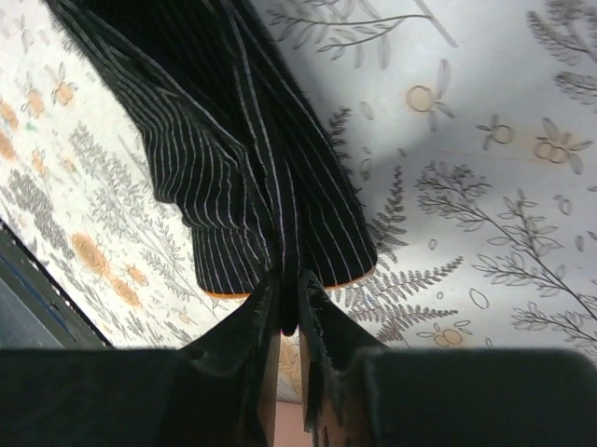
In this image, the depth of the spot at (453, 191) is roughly 14.3 centimeters.
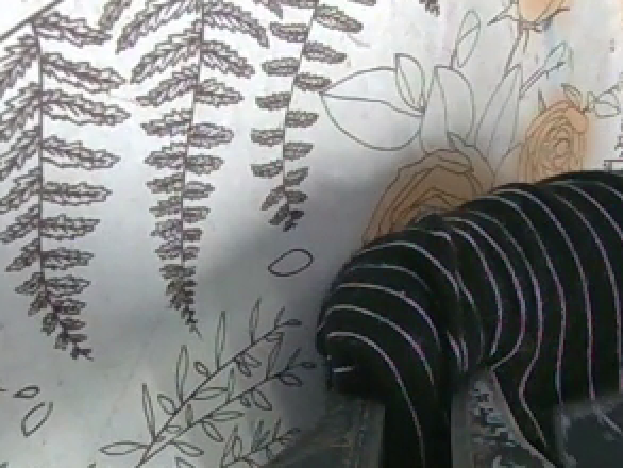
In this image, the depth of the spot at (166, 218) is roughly 13.3 centimeters.
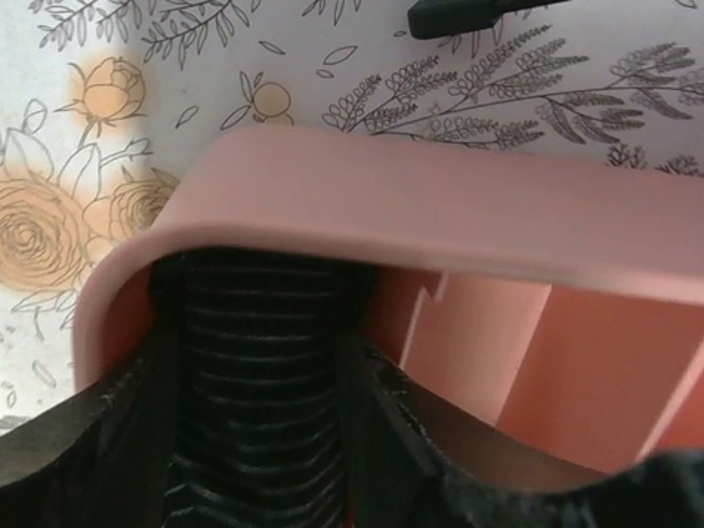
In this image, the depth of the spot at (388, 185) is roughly 13.4 centimeters.
